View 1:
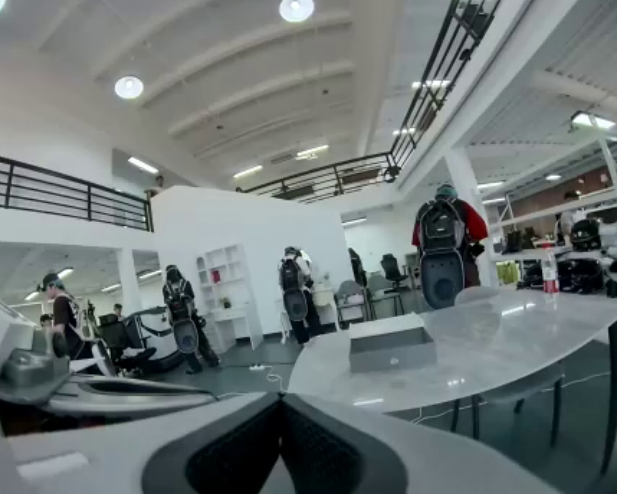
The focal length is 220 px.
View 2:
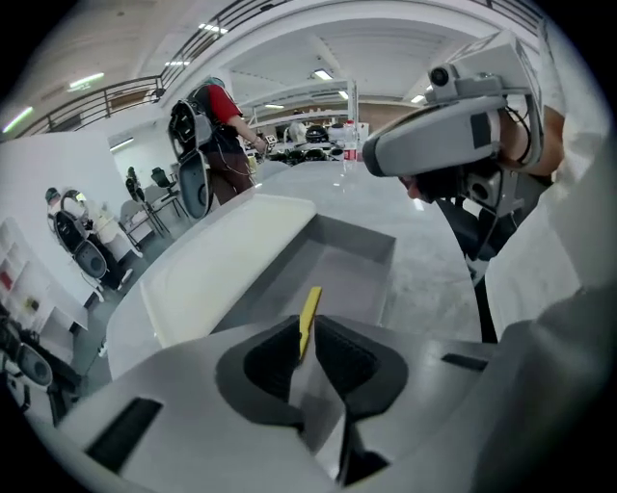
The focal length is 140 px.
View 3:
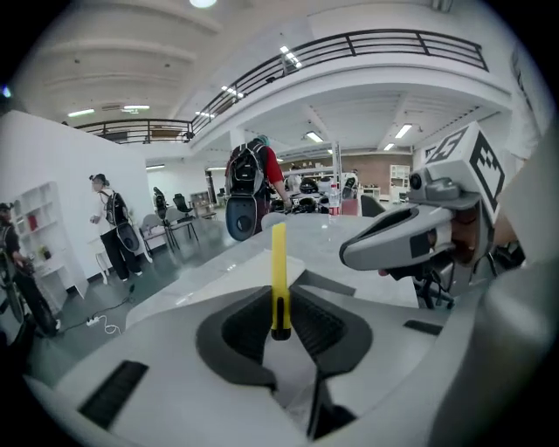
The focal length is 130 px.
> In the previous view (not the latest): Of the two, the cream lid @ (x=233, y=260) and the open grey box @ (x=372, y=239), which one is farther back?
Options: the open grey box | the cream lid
the open grey box
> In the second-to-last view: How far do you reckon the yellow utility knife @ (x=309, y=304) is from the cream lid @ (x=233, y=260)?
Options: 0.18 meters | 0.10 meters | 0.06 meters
0.10 meters
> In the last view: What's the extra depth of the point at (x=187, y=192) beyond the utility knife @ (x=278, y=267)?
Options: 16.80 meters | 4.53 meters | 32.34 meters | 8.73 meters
4.53 meters
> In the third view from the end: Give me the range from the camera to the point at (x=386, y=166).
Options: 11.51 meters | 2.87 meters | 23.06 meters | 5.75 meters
5.75 meters
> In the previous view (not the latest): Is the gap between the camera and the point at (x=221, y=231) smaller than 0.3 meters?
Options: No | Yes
Yes
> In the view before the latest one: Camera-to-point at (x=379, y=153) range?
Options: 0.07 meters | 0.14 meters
0.07 meters
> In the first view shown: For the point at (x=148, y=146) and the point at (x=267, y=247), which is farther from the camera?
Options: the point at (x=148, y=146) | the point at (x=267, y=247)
the point at (x=148, y=146)
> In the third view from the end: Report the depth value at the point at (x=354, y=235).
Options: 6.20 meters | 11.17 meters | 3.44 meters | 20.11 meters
6.20 meters
